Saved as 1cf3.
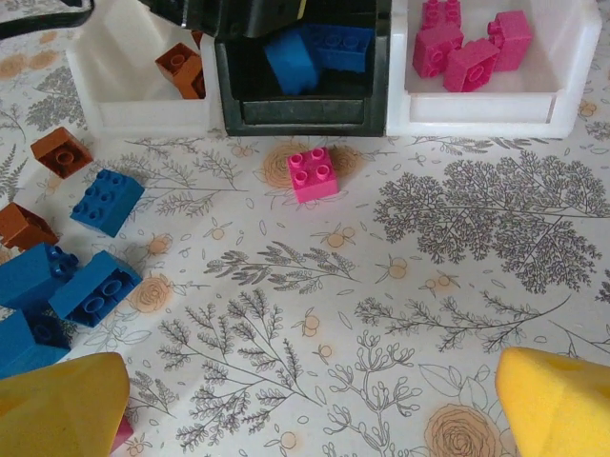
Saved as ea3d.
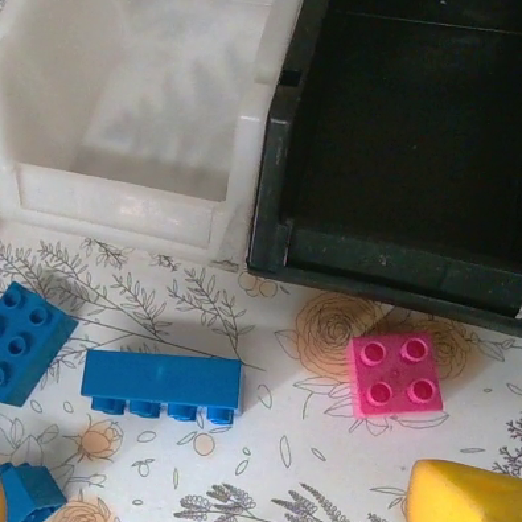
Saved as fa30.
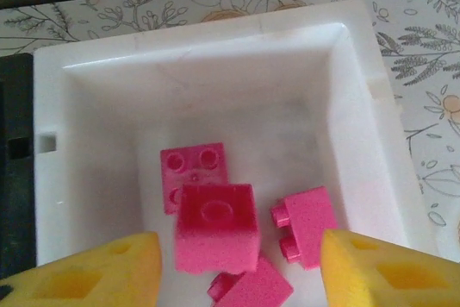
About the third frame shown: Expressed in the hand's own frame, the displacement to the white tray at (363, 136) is 45mm to the right, 14mm up and 38mm forward.
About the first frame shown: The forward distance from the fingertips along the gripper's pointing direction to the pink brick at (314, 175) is 192mm.
